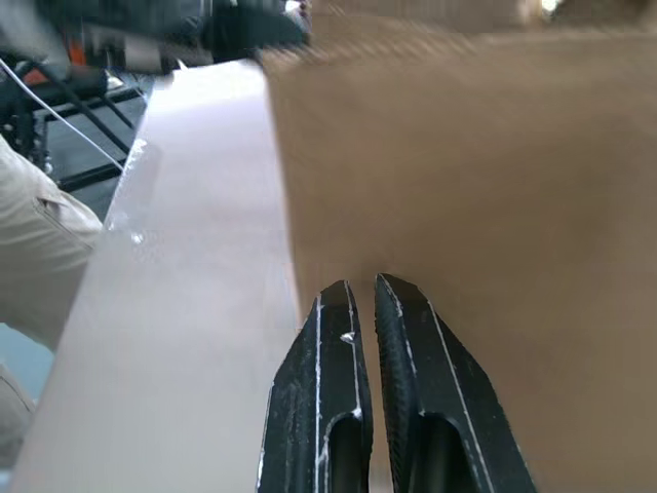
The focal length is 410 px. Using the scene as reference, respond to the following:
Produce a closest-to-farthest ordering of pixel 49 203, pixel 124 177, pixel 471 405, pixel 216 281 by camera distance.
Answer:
1. pixel 471 405
2. pixel 216 281
3. pixel 124 177
4. pixel 49 203

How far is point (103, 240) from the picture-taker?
11.20 inches

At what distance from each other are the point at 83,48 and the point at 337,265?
0.146 metres

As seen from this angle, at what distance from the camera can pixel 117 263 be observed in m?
0.266

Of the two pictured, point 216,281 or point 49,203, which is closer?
point 216,281

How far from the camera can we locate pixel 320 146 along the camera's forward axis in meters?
0.088

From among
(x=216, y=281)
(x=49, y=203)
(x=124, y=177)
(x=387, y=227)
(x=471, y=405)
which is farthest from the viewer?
(x=49, y=203)

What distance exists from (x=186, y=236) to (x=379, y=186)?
217 mm

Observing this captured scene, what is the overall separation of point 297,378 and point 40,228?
630 mm

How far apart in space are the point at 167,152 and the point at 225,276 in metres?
0.177

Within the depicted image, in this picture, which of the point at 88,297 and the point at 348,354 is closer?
the point at 348,354

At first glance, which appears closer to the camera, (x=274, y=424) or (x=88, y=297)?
(x=274, y=424)

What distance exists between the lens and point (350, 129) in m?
0.085

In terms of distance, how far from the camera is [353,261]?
9.7cm

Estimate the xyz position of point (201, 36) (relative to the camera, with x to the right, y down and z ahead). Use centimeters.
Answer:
(-4.9, -8.6, 16.4)

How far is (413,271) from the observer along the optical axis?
0.094 meters

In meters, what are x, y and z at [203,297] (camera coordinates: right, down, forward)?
(-0.069, 0.030, 0.235)

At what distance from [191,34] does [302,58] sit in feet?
0.362

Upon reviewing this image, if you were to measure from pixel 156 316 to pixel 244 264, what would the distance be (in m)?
0.059

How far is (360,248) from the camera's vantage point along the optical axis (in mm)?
96

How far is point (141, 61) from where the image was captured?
167 mm

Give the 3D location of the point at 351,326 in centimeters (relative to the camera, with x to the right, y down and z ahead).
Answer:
(0.5, 1.4, 7.3)

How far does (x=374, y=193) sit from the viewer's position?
0.294ft
